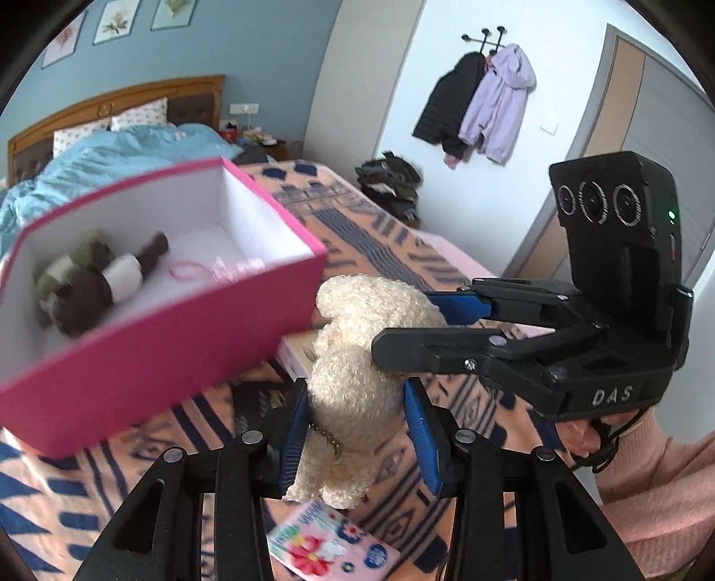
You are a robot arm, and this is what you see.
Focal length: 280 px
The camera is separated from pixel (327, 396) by 0.11m.
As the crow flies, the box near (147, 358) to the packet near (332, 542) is 0.16m.
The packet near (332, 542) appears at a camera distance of 0.13m.
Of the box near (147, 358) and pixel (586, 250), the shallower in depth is pixel (586, 250).
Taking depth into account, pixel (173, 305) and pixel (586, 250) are 0.23m apart.
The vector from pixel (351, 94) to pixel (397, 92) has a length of 0.42m.
